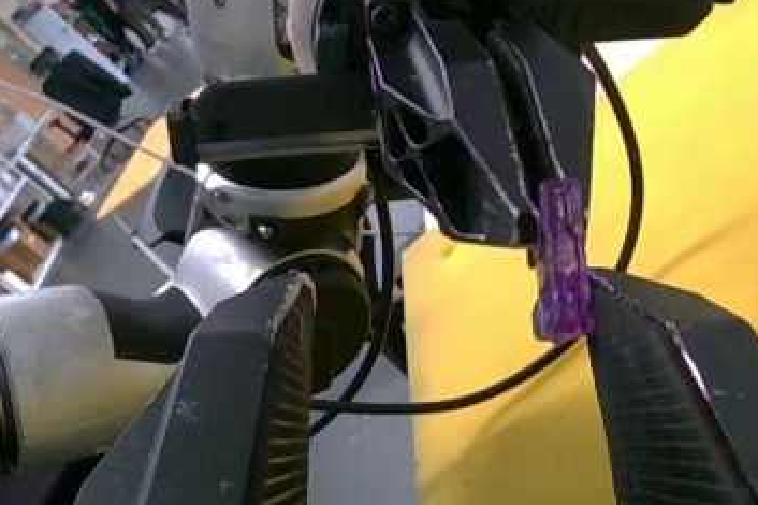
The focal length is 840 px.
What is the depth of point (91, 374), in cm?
30.8
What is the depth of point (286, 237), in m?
0.320
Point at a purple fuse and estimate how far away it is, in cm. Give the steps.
Location: (557, 258)
Edges: (559, 179), (564, 340)
Span in pixels = √((564 - 559)² + (340 - 179)²) = 161 px
Actual span ≈ 1.8 cm
Distance = focal length × actual span / span in pixels = 840 × 1.8 / 161 = 9.4 cm
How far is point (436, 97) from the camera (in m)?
0.125
